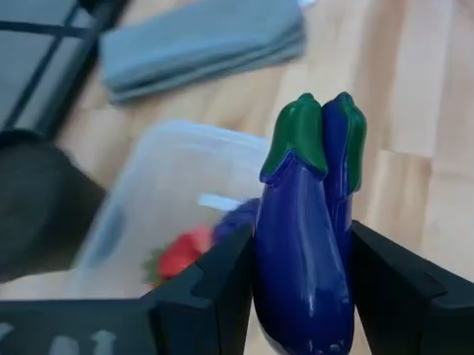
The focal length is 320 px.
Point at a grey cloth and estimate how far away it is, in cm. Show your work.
Position in the image: (216, 38)
Edge pixels: (102, 65), (302, 16)
Size in pixels = √((302 - 102)² + (65 - 16)²) = 206 px
True size ≈ 23.3 cm
Distance from the camera = focal length · true size / size in pixels = 320 · 23.3 / 206 = 36.2 cm
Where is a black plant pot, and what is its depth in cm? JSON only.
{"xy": [25, 200], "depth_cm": 25.0}
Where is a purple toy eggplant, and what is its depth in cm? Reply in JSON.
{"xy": [343, 117], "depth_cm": 8.8}
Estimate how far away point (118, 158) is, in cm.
34.9
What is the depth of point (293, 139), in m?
0.085
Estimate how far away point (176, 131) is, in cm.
24.1
